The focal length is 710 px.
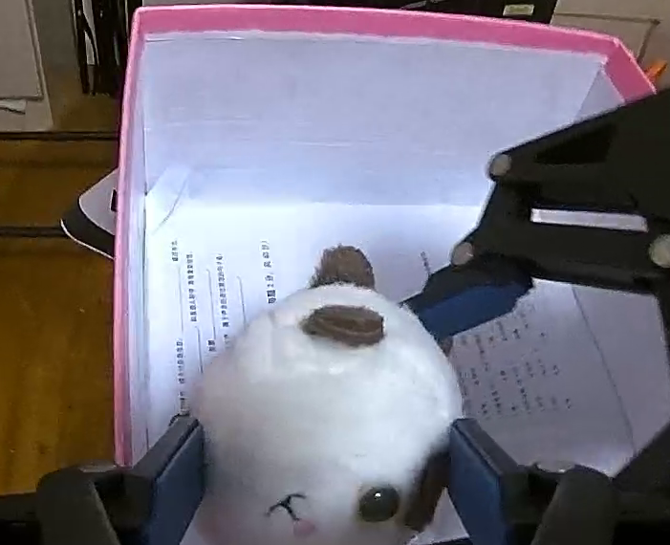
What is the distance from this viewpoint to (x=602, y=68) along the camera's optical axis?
28.7 cm

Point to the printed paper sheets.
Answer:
(513, 371)

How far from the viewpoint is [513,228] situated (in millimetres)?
179

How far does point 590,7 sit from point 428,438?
1211 mm

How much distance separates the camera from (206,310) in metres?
0.292

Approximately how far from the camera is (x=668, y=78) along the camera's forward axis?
1.190 m

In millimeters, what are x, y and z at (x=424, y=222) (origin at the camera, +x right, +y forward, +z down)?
(43, 340, -24)

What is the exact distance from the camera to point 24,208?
1.137 metres

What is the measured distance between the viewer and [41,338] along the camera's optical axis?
1.005 metres

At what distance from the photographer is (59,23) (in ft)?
3.738

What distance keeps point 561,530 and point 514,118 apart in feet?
0.816

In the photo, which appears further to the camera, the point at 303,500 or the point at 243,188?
the point at 243,188

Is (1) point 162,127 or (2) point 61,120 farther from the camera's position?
(2) point 61,120

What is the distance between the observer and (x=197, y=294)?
0.972 ft

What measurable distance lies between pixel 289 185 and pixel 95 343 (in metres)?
0.784

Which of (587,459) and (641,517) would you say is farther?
(587,459)

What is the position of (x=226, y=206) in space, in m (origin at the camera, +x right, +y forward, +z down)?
(-0.050, 0.324, -0.030)

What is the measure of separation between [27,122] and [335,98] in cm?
110.3
